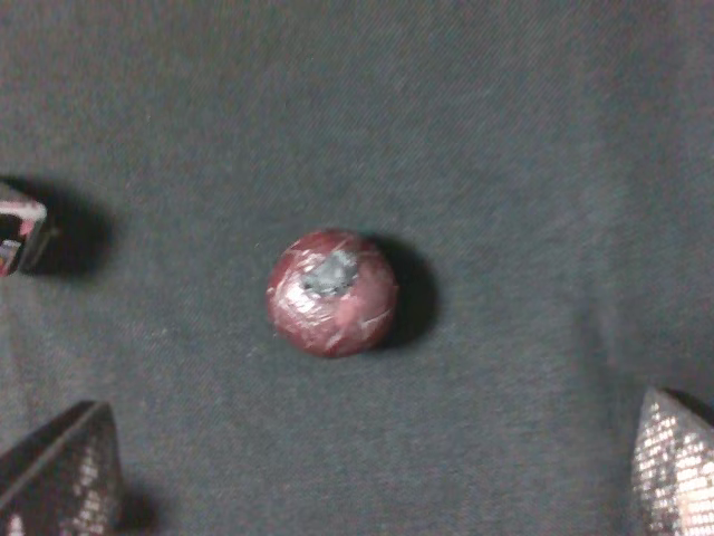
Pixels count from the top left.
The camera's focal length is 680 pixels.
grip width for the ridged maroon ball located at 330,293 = 6 centimeters.
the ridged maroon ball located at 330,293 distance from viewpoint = 29 centimeters.
